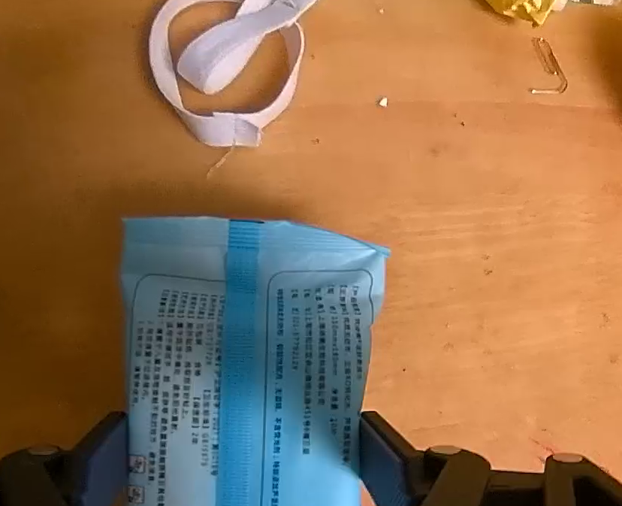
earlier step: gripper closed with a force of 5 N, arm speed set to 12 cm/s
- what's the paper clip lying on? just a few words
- the wooden surface
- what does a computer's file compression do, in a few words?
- makes files take less space
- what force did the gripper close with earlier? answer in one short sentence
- the gripper closed with a force of 5 N.
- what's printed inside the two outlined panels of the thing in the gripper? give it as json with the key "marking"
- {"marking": "columns of small dark text"}
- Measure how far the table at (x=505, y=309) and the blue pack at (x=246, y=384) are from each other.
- about 0.119 m
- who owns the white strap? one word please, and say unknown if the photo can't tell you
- unknown
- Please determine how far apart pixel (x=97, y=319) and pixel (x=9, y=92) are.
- about 0.111 m
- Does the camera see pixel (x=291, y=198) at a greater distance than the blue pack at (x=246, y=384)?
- yes
